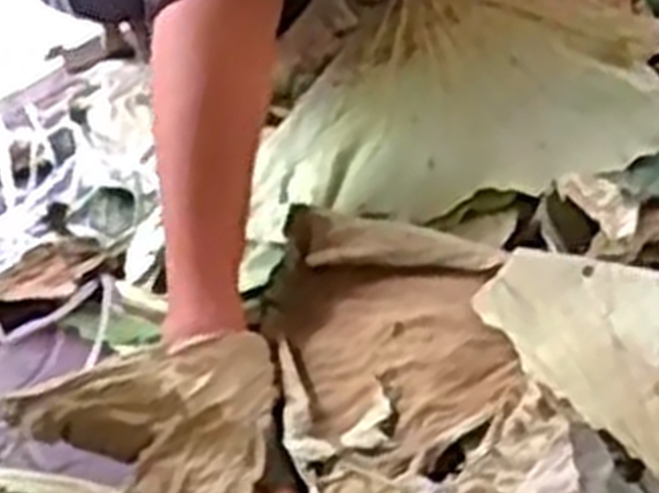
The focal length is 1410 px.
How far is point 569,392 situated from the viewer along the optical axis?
3.096 feet

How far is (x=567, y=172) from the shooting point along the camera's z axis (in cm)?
111.2

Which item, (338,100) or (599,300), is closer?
(599,300)

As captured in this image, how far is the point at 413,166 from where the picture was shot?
45.74 inches

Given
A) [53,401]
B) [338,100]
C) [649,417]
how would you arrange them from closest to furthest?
[649,417] < [53,401] < [338,100]

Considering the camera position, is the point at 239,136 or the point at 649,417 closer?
the point at 649,417

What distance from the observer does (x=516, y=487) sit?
819 millimetres

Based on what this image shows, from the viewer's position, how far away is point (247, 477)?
3.281 feet

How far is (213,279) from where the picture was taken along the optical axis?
107.1 cm

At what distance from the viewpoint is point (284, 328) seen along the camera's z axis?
3.568 feet

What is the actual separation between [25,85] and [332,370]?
2.307ft

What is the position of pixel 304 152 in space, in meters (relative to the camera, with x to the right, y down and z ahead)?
(-0.021, -0.081, 1.218)

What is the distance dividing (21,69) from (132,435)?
74.5 centimetres

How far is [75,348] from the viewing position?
4.018 feet

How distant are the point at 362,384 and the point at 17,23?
0.85 meters

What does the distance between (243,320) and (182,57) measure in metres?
0.20

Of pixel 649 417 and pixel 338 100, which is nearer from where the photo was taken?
pixel 649 417

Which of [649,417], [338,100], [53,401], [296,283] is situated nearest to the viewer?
[649,417]

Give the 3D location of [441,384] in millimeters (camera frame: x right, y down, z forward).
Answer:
(80, 99, 1005)

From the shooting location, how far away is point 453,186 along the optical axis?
1133mm

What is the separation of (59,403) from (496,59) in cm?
49.7

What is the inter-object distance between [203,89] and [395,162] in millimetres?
196

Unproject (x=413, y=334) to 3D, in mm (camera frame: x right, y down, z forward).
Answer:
(62, 65, 1040)
